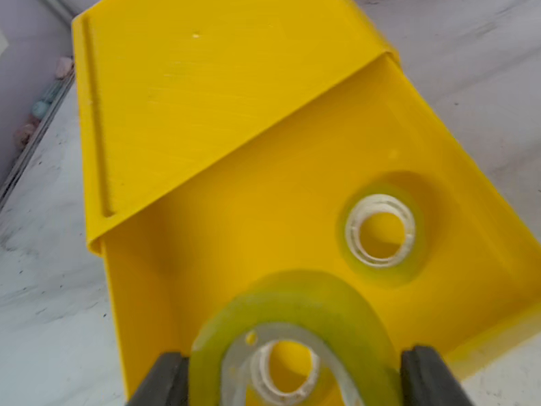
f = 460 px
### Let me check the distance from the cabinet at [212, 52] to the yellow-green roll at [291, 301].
I'd say 0.222 metres.

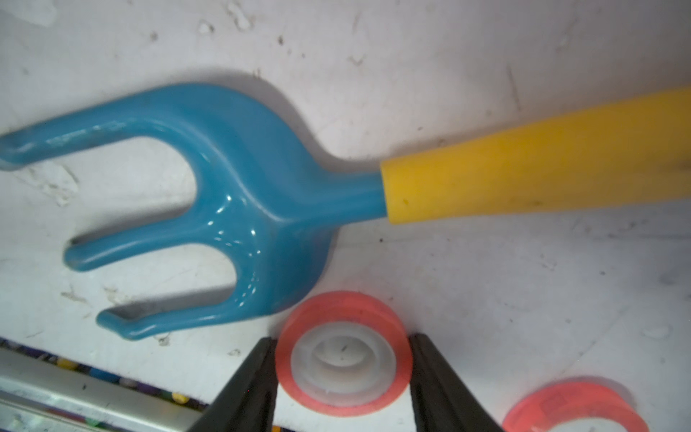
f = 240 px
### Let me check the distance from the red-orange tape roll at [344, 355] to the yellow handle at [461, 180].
I'd say 0.079 metres.

